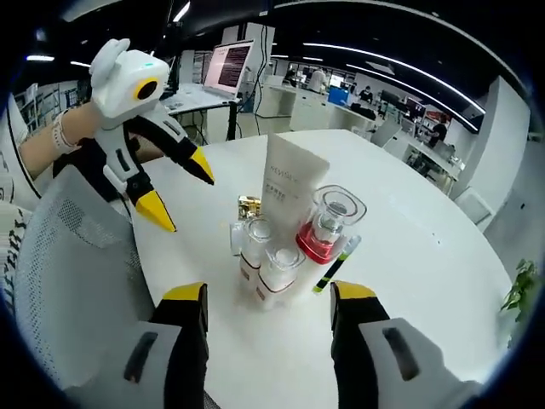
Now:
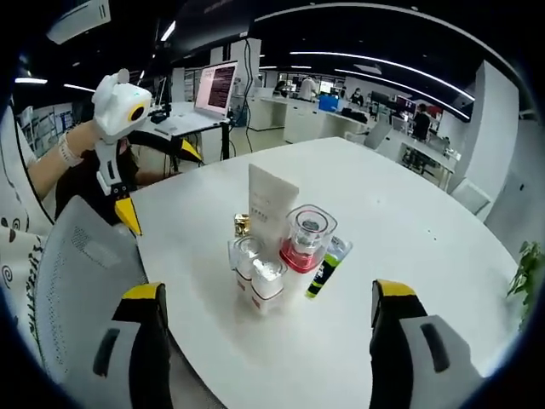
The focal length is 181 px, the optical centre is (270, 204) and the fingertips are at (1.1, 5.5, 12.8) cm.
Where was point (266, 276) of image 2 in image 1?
[280, 264]
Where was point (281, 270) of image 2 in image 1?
[298, 258]
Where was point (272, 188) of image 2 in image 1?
[297, 162]
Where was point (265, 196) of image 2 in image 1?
[286, 171]
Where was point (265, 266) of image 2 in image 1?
[278, 252]
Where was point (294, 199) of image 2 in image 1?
[321, 177]
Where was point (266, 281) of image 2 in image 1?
[279, 270]
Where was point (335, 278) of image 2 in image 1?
[341, 273]
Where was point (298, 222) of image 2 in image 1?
[325, 202]
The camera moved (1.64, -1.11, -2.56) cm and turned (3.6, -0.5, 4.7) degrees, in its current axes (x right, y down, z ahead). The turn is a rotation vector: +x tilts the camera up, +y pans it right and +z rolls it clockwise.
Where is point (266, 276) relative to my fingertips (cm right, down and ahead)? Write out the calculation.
Same point in image 1: (280, 264)
Lens distortion: small
With the camera's turn undone = (280, 264) rotated by (-3.6, 0.5, -4.7) degrees = (287, 276)
Parallax in x = 287 − 266 = 21 px
Pixels from centre = 287 − 270 = 17 px
Depth = (focal length × move right − pixels from centre × move ahead) / parallax = (181 × 1.64 − 17 × (-2.56)) / 21 = (296.84 − (-43.52)) / 21 = 340.36 / 21 = 16.2 cm
Right of the camera ≈ -0.3 cm
Down from the camera ≈ 6.8 cm
Offset = (right, down, depth) − fingertips = (-0.3, 6.8, 16.2) − (1.1, 5.5, 12.8) = (-1.4, 1.3, 3.4) cm
Is that point where the fingertips would close? no
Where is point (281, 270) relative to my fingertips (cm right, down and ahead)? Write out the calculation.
Same point in image 1: (298, 258)
Lens distortion: small
With the camera's turn undone = (298, 258) rotated by (-3.6, 0.5, -4.7) degrees = (305, 268)
Parallax in x = 305 − 281 = 24 px
Pixels from centre = 305 − 270 = 35 px
Depth = (focal length × move right − pixels from centre × move ahead) / parallax = (181 × 1.64 − 35 × (-2.56)) / 24 = (296.84 − (-89.6)) / 24 = 386.44 / 24 = 16.1 cm
Right of the camera ≈ 1.1 cm
Down from the camera ≈ 6.1 cm
Offset = (right, down, depth) − fingertips = (1.1, 6.1, 16.1) − (1.1, 5.5, 12.8) = (0.0, 0.6, 3.3) cm
Is that point where the fingertips would close? no
